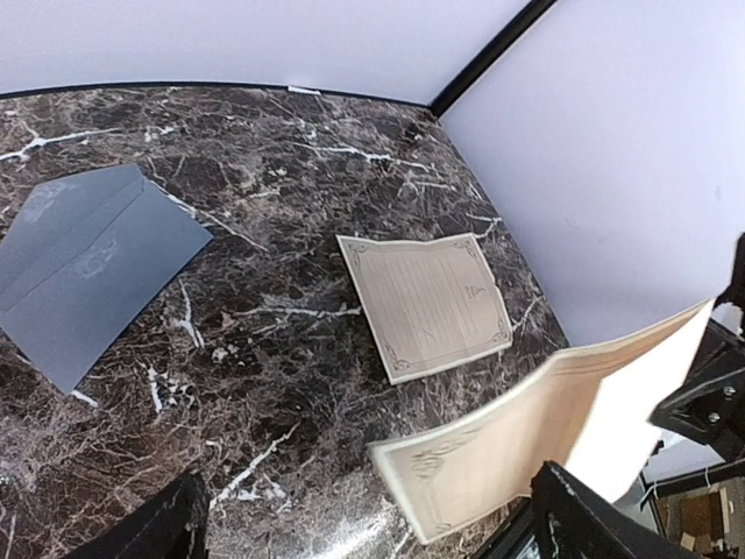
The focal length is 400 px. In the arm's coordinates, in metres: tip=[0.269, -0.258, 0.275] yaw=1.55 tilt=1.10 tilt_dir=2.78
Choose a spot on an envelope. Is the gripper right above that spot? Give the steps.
Envelope: pixel (97, 239)
Where the gripper would land: (196, 494)
Gap right in the picture ≈ -0.140 m
Gap up in the picture ≈ 0.207 m
Picture right, in the arm's axes = (cos(yaw), sin(yaw)) = (cos(1.55), sin(1.55)) = (0.021, 1.000)
Picture up, in the arm's axes = (-sin(yaw), cos(yaw)) = (-1.000, 0.021)
Move = gap right × picture right + gap up × picture up = -0.140 × (0.021, 1.000) + 0.207 × (-1.000, 0.021) = (-0.210, -0.136) m
New position = tip + move = (0.269, -0.258) + (-0.210, -0.136) = (0.059, -0.394) m
Length of the move = √((-0.210)² + (-0.136)²) = 0.250 m
Lined up (within 0.02 m)? 0.250 ≥ 0.02, so no
